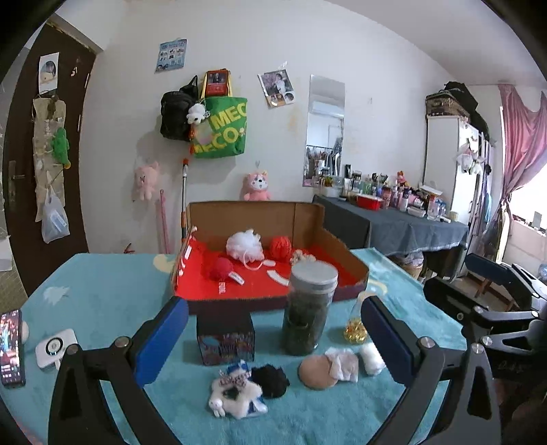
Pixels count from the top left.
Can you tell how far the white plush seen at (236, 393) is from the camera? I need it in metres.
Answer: 0.177 metres.
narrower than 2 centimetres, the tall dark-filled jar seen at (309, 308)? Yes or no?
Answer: no
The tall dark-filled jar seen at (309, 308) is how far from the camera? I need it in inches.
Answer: Roughly 9.0 inches.
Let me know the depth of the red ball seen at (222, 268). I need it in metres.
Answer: 0.418 metres or so.
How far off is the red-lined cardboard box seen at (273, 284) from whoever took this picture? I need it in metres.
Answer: It's roughly 0.422 metres from the lens.
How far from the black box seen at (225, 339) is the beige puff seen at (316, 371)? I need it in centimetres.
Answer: About 12.0 centimetres.
